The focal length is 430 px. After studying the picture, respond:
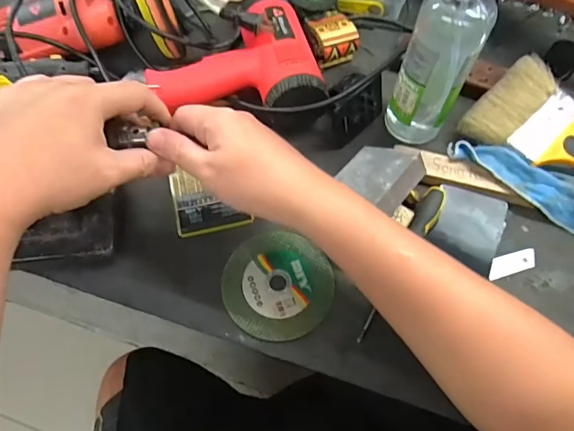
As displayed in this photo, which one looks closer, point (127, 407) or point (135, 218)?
point (135, 218)

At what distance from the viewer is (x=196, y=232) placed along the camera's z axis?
0.42 metres

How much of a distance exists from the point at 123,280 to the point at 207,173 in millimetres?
148

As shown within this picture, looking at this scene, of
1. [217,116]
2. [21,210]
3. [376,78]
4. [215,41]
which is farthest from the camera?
[215,41]

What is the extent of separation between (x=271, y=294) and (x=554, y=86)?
0.39 meters

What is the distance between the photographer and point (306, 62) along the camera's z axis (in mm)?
453

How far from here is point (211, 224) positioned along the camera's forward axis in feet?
1.40

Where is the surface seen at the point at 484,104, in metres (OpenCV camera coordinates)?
(0.218, -0.122, 0.467)

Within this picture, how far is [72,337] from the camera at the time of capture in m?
1.11

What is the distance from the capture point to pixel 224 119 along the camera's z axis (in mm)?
339

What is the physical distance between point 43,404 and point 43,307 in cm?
23.2

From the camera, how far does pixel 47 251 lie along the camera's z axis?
0.39m

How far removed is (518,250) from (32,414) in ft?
3.72

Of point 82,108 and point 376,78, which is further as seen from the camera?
point 376,78

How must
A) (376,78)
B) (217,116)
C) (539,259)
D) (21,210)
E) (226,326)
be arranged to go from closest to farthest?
1. (21,210)
2. (217,116)
3. (226,326)
4. (539,259)
5. (376,78)

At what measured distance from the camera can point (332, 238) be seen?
12.50 inches

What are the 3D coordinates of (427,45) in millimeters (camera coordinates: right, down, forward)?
(128, -155, 386)

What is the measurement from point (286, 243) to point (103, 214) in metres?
0.18

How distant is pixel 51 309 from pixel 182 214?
88.1 centimetres

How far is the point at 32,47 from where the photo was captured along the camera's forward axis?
50.0cm

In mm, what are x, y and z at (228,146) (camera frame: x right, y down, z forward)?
(-45, -53, 327)

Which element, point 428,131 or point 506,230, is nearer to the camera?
point 506,230

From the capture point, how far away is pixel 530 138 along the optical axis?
480 mm
